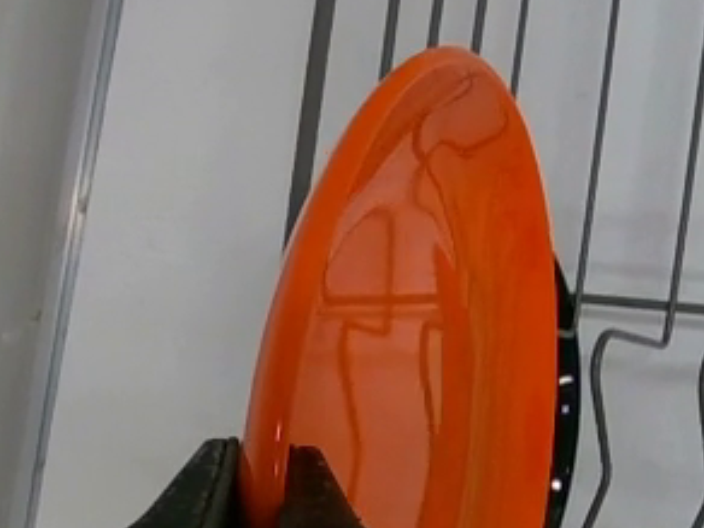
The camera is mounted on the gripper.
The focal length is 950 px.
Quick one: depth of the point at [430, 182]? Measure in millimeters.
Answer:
I'd estimate 190 millimeters.
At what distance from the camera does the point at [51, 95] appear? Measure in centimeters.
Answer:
Close to 44.6 centimeters.
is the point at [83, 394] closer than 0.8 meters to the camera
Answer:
yes
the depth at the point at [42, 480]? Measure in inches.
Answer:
Looks like 16.0 inches.
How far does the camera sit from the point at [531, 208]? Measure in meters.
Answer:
It's roughly 0.212 meters from the lens.
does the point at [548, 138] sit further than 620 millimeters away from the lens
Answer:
no
